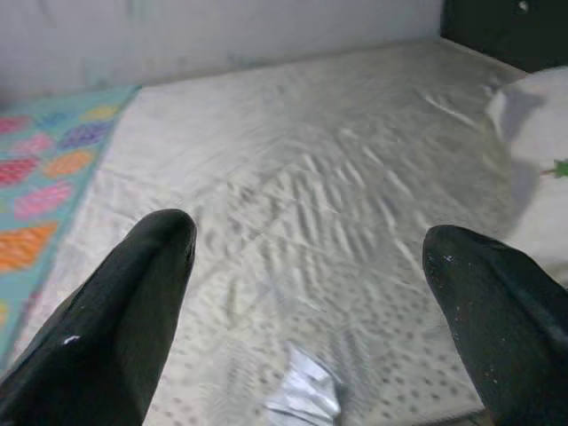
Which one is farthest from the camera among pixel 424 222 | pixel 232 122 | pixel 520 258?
pixel 232 122

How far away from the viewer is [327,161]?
783 millimetres

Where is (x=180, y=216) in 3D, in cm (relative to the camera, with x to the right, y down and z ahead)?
(-2.8, 0.1, 9.5)

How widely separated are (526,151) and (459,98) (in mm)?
484

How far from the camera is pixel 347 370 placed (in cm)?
41.5

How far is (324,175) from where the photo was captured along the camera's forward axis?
741 millimetres

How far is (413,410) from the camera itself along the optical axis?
374 mm

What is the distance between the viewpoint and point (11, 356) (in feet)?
1.582

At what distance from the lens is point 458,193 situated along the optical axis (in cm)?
65.0

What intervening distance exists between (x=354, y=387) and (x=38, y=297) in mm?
499

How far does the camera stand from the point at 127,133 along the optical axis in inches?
40.48

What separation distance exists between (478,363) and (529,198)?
506 millimetres

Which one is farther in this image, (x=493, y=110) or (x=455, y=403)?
(x=493, y=110)

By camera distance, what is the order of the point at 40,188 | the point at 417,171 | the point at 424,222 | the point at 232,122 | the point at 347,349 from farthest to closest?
1. the point at 232,122
2. the point at 40,188
3. the point at 417,171
4. the point at 424,222
5. the point at 347,349

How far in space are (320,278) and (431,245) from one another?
1.446 ft

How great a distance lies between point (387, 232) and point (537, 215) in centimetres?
20.5

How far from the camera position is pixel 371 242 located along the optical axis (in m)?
0.574

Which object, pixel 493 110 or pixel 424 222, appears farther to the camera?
pixel 493 110

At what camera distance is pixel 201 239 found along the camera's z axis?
630 mm

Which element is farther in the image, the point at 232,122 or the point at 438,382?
the point at 232,122

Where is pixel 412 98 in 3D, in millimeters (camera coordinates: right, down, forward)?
(352, -323, 1004)

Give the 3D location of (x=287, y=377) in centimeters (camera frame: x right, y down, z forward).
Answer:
(0.1, 19.1, 41.5)

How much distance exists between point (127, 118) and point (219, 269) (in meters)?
0.778
